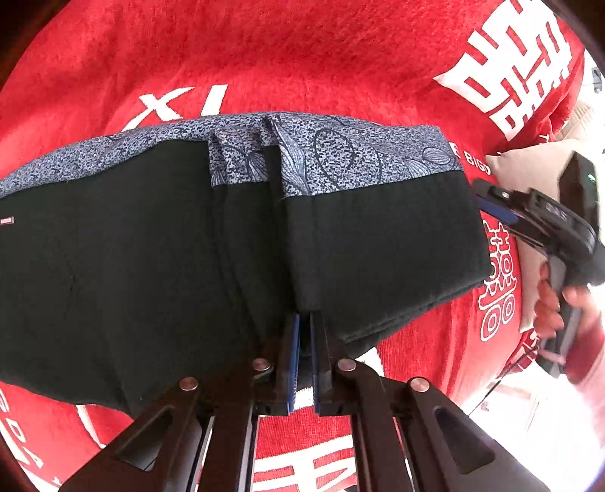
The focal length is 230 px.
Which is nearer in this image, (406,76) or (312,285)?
(312,285)

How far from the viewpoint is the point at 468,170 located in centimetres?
29.4

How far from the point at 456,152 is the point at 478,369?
0.327 meters

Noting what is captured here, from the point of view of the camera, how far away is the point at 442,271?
0.465 ft

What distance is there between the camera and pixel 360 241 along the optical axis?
0.436 feet

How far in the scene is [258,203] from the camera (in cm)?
12.6

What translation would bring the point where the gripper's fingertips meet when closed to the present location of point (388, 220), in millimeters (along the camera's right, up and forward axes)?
(52, 59, 8)

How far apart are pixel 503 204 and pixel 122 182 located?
12.45 inches

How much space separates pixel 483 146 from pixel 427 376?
45.3 cm

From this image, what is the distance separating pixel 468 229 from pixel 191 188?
8.03 inches

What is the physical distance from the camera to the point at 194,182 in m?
0.129

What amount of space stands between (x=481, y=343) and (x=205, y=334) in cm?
32.7

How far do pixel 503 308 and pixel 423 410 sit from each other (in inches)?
14.19

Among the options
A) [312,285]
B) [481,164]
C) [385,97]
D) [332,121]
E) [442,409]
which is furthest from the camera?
[481,164]

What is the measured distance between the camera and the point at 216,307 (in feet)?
0.404

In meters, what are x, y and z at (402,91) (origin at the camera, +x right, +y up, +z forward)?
(0.128, 0.224, 0.234)

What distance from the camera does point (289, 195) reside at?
0.119 meters

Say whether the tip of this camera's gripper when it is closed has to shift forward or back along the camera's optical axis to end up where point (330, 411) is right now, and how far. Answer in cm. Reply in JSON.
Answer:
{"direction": "back", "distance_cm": 6.5}

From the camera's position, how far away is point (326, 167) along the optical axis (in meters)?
0.129

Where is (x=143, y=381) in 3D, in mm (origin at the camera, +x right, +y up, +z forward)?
(-102, -77, 105)

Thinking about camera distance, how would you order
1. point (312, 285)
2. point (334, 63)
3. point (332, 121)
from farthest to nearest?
point (334, 63), point (332, 121), point (312, 285)

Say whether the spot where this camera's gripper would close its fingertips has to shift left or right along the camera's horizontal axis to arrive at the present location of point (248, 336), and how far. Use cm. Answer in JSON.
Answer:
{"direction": "left", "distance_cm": 3.2}

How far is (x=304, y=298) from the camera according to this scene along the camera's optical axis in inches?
4.66

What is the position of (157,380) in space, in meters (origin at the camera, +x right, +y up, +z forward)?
(-0.092, -0.075, 0.108)

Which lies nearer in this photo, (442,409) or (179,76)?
(442,409)

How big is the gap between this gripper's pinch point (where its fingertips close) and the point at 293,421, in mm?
84

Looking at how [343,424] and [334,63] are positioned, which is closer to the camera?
[343,424]
